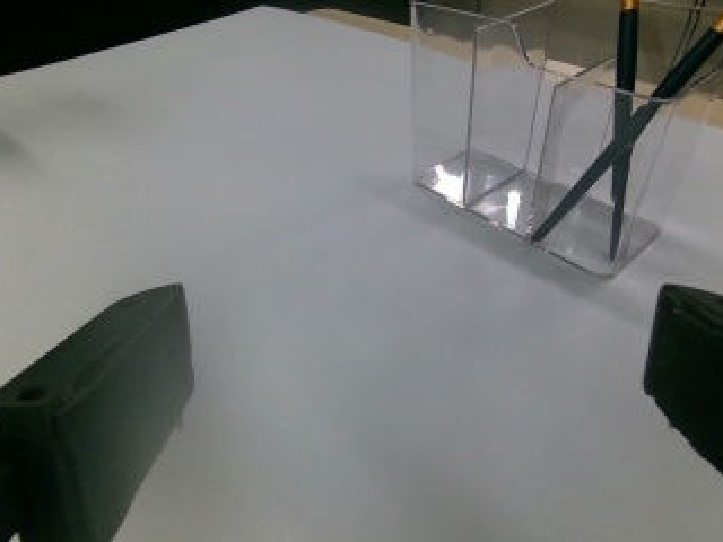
The range from the camera to the surface at x=649, y=477 is 6.1 inches.
The depth of the surface at x=611, y=416 is 6.7 inches.
Between the surface at x=364, y=385 and the surface at x=486, y=258, the one closer to the camera is the surface at x=364, y=385.
Measured from the camera, the closer of the surface at x=184, y=206 and the holder at x=529, y=145 is the holder at x=529, y=145.
